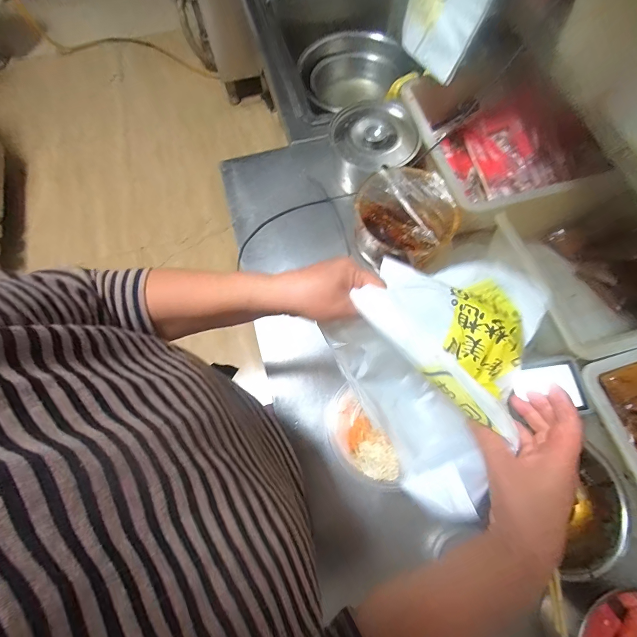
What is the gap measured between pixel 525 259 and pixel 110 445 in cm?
69.6

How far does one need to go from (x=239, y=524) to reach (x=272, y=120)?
2.102 metres

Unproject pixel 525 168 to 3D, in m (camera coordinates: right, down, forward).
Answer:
(0.412, -0.298, 0.642)

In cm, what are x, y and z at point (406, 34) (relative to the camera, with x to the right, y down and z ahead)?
(15.6, -50.2, 57.1)

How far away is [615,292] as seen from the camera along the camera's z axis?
0.581 m

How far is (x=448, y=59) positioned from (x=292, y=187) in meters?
0.351

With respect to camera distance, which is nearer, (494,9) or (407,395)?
(407,395)

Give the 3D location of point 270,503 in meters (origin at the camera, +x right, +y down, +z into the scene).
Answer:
(-0.039, 0.152, 0.265)

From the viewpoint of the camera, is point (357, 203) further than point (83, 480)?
Yes

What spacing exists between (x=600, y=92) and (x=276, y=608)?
0.585 m

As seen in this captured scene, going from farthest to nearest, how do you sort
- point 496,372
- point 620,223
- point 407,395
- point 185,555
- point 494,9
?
point 620,223 > point 494,9 > point 407,395 > point 496,372 > point 185,555

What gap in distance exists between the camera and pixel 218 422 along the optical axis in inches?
10.51

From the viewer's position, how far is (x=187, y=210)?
1.880m

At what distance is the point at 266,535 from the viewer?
24.1 cm

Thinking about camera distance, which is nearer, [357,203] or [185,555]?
[185,555]

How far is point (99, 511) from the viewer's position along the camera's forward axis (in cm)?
16.8

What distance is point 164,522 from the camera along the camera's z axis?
19.0 centimetres

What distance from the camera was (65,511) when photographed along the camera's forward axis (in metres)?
0.157

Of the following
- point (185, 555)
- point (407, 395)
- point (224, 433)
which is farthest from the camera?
point (407, 395)

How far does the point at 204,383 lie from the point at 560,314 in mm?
618

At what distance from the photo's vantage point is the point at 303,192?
0.690 m

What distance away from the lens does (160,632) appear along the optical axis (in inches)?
6.45

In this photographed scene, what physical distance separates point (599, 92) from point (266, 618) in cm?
58.8
